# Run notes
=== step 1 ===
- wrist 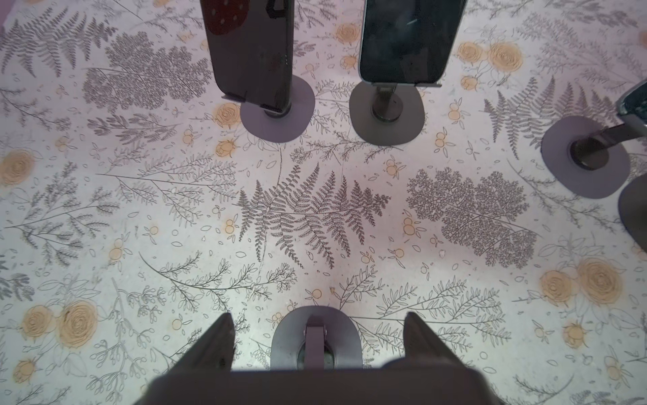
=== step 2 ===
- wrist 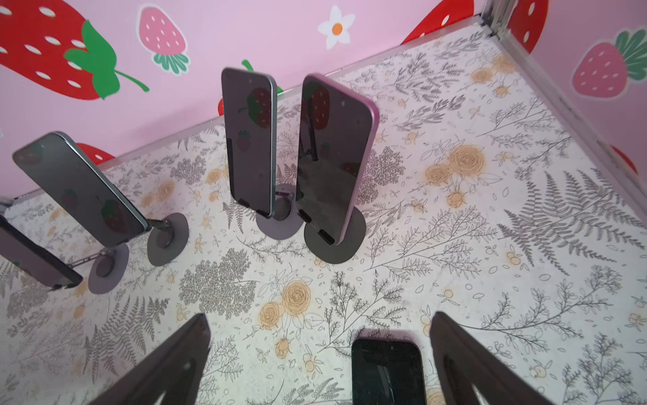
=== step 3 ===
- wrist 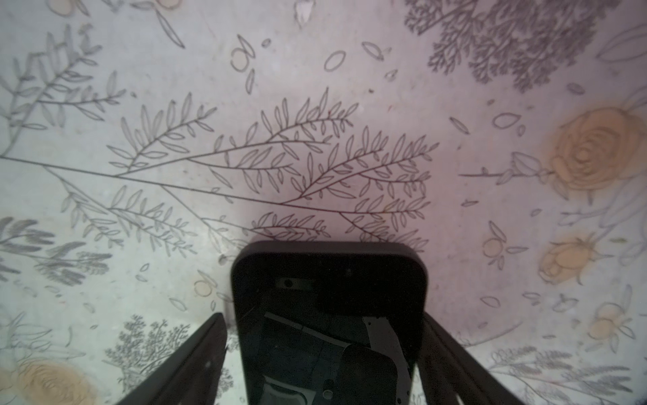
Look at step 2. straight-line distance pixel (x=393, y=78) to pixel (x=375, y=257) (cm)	28.4
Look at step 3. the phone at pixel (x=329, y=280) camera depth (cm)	8.2
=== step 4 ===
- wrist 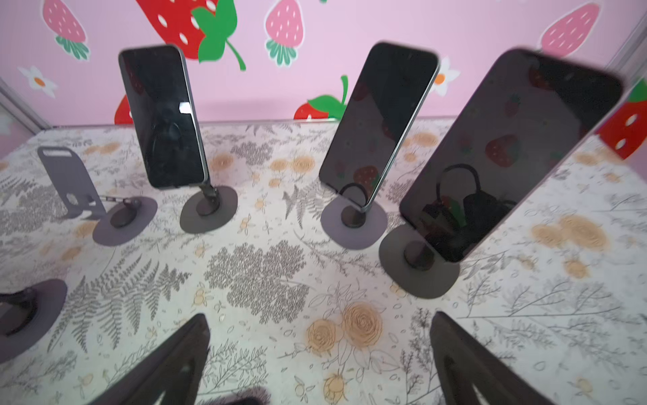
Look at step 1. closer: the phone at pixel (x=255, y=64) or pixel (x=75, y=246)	phone at pixel (x=255, y=64)
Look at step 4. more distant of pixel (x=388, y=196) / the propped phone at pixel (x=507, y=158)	pixel (x=388, y=196)
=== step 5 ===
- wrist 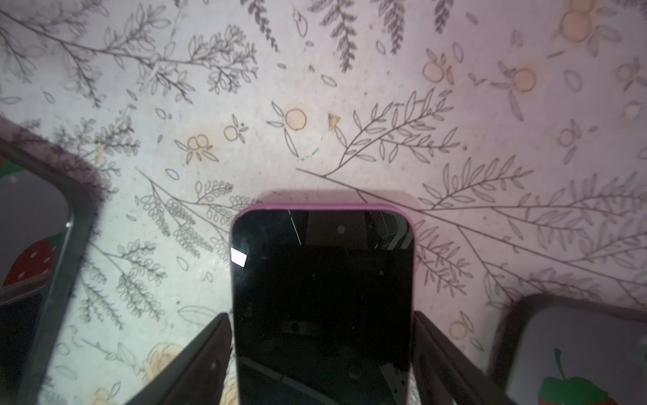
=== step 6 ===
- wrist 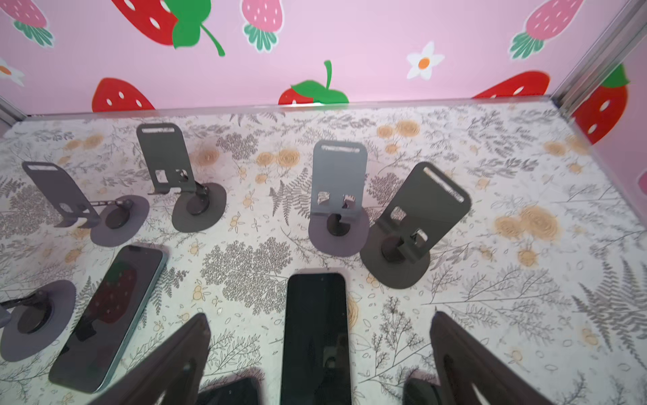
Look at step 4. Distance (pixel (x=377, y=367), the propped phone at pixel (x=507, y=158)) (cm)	19.1
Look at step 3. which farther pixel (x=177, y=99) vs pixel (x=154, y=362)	pixel (x=154, y=362)
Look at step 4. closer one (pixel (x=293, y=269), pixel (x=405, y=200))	pixel (x=405, y=200)
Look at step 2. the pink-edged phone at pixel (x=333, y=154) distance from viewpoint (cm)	18.7
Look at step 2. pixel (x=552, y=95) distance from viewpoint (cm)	35.0
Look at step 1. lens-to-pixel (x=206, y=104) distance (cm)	26.4
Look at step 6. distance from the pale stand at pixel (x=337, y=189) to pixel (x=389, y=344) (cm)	16.5
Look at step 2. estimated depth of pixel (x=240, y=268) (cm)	33.0
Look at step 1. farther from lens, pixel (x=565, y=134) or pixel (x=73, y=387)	pixel (x=565, y=134)
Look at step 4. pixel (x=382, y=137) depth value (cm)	22.0
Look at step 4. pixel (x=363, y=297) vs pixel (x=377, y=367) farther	pixel (x=363, y=297)
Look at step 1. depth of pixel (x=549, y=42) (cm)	27.1
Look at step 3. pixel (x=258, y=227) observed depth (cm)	8.8
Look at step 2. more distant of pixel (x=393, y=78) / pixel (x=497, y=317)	pixel (x=393, y=78)
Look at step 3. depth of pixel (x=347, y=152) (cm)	7.9
